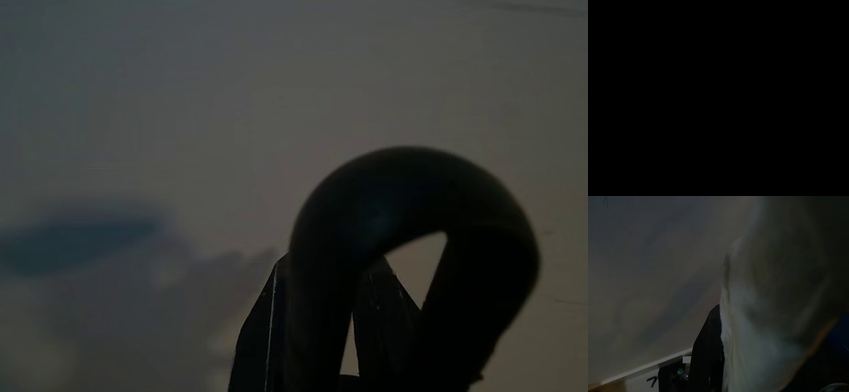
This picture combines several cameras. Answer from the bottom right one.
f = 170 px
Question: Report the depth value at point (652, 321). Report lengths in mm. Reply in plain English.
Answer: From where the picture was taken, point (652, 321) is about 419 millimetres away.

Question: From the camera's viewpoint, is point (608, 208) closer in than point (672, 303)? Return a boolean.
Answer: true

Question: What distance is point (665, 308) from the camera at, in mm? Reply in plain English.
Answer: Point (665, 308) sits 394 millimetres from the camera.

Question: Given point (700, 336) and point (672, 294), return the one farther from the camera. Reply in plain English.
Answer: Between point (672, 294) and point (700, 336), the one that lies farther from the camera is point (672, 294).

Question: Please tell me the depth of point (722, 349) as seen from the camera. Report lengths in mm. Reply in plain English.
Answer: From the lens, point (722, 349) is about 70 millimetres away.

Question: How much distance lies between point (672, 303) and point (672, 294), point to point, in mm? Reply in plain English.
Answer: A string stretched from point (672, 303) to point (672, 294) would measure 31 millimetres.

